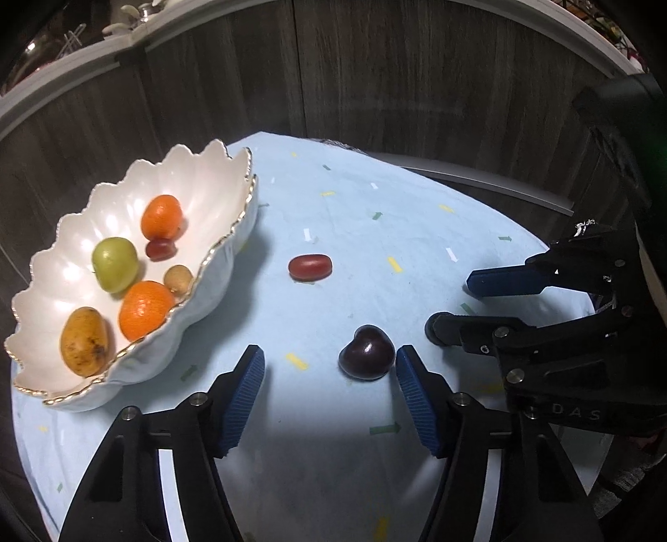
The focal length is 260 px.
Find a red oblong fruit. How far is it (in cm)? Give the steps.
Location: (309, 267)
Edge pixels: (288, 268), (332, 268)
Apparent size = 332 − 288 = 44 px
True size ≈ 3.1 cm
Depth = focal length × true size ÷ apparent size = 260 × 3.1 ÷ 44 = 18.3 cm
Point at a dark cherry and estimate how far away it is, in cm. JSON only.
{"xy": [367, 352], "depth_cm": 12.4}
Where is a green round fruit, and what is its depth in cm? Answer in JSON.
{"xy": [115, 264], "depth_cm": 15.2}
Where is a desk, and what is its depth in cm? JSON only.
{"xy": [375, 200], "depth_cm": 23.2}
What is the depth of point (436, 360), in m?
0.136
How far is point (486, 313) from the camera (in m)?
0.151
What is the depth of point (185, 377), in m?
0.137
